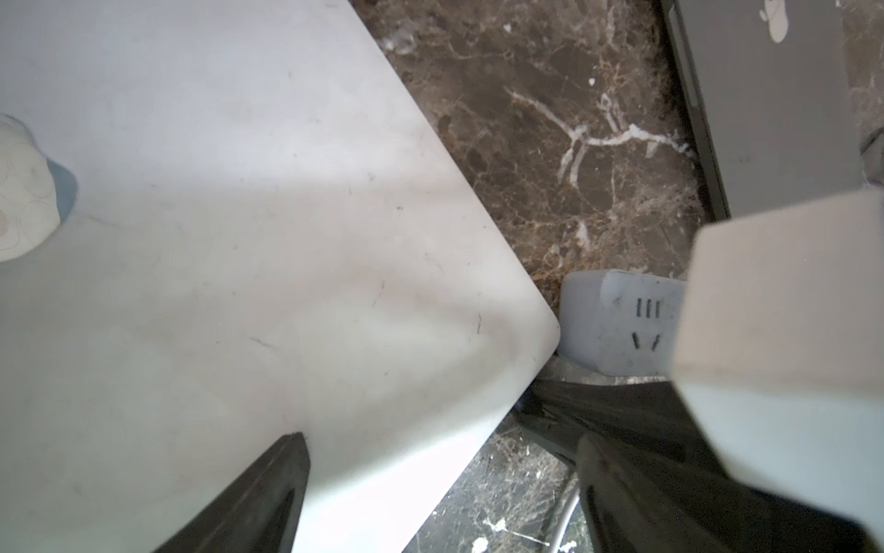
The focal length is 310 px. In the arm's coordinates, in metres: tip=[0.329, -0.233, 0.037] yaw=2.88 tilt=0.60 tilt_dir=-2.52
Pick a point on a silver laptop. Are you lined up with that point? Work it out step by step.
Silver laptop: pixel (759, 58)
Spot straight below the gripper: (416, 422)
Offset right in the image ≈ 0.242 m
Offset up in the image ≈ 0.181 m
Image right, in the arm's axes = (cos(yaw), sin(yaw)) = (cos(2.88), sin(2.88)) = (-0.966, 0.259)
Image up, in the arm's axes = (-sin(yaw), cos(yaw)) = (-0.259, -0.966)
Move = offset right · image right + offset up · image up = 0.242 · (-0.966, 0.259) + 0.181 · (-0.259, -0.966) = (-0.281, -0.112) m
New position = tip + move = (0.329, -0.233) + (-0.281, -0.112) = (0.048, -0.345) m
Length of the move = √((-0.281)² + (-0.112)²) = 0.302 m
Lined up (within 0.02 m)? 0.302 ≥ 0.02, so no
